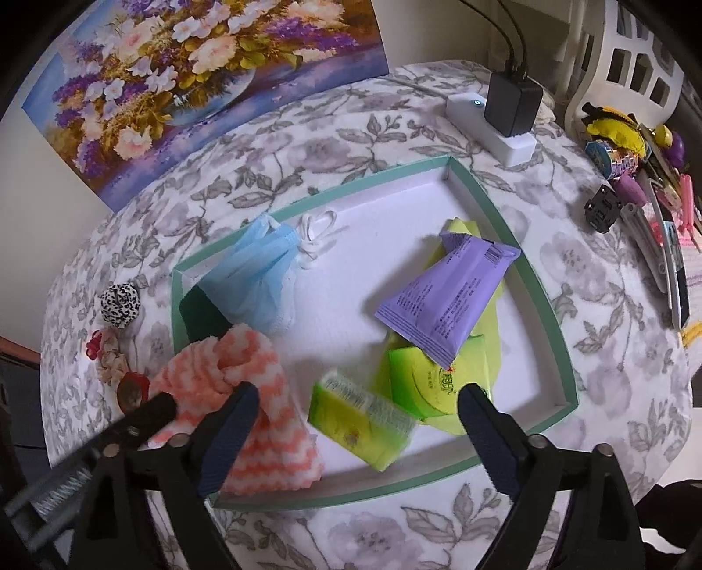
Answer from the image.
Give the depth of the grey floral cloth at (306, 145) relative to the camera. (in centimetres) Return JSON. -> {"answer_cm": 27.4}
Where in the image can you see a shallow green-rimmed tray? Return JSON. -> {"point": [544, 307]}
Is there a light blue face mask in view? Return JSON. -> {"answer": true}
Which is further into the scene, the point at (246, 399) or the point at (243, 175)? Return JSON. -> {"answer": "point at (243, 175)"}
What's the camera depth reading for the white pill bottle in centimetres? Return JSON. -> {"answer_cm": null}
